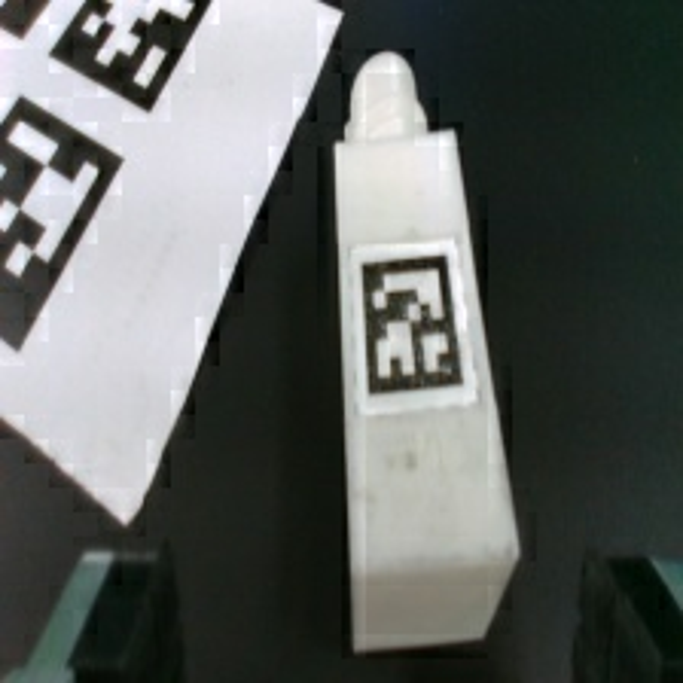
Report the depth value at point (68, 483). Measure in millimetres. 127 millimetres
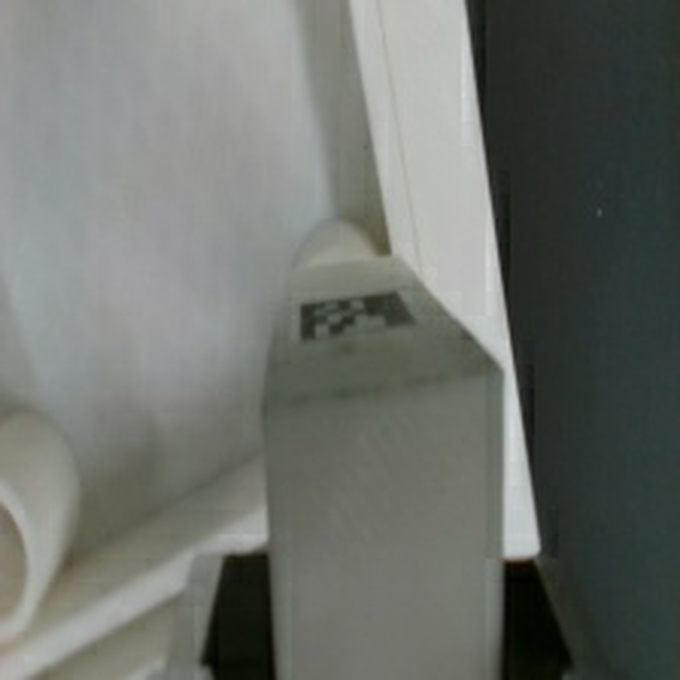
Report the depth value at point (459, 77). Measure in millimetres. 126 millimetres
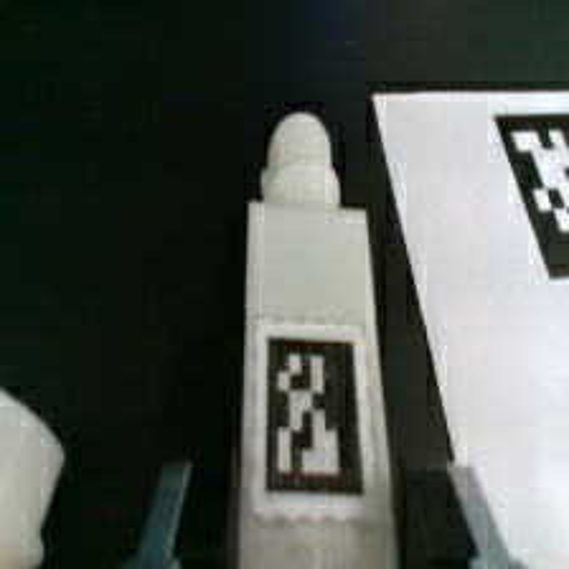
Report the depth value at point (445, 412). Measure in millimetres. 123 millimetres
